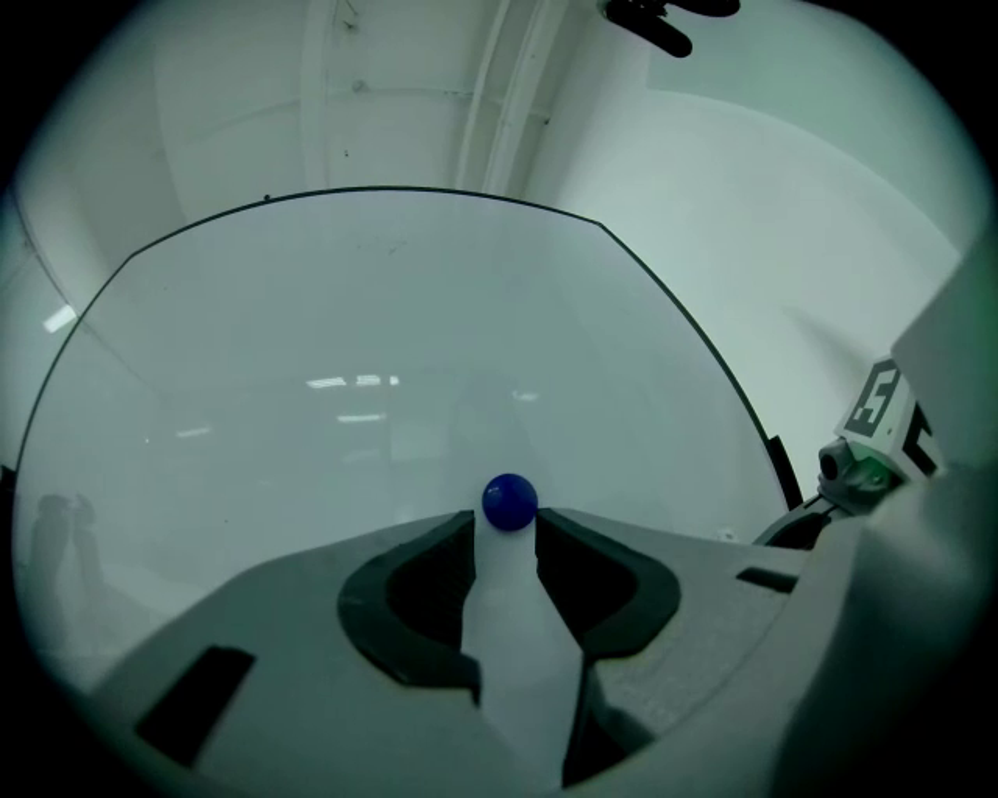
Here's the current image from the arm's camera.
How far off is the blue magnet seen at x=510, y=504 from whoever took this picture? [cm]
Roughly 11.2 centimeters.

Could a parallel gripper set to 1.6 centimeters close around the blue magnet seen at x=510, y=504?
No.

